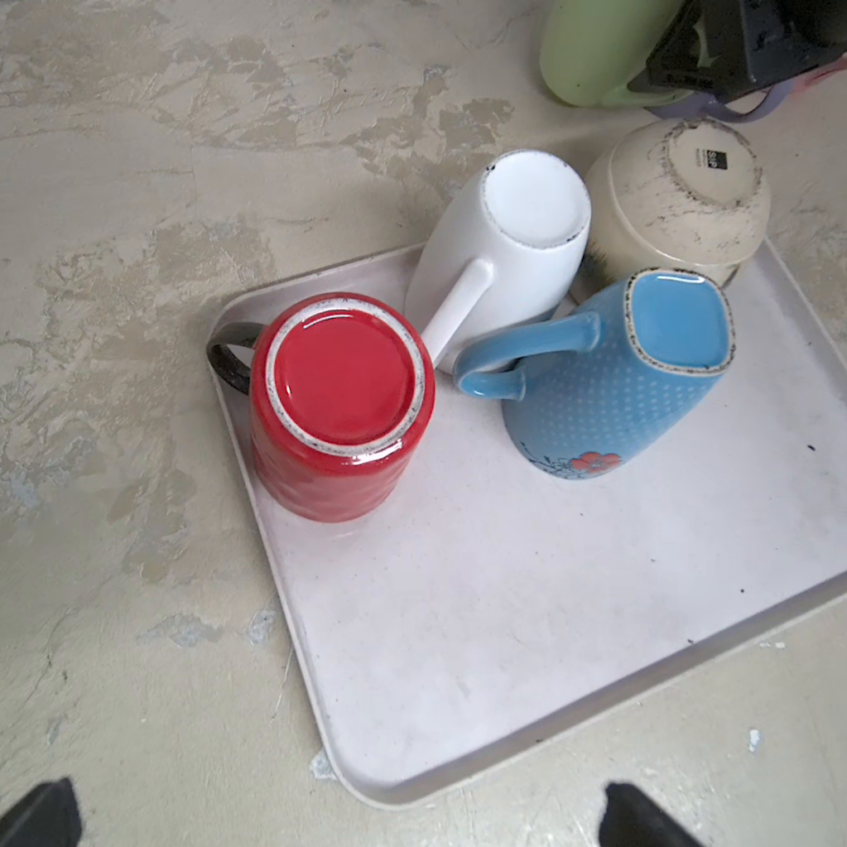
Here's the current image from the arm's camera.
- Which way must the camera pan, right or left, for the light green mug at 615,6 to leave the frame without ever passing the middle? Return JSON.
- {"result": "left"}
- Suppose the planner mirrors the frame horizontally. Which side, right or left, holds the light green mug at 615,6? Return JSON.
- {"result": "left"}
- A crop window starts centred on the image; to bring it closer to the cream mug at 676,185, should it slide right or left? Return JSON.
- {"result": "right"}
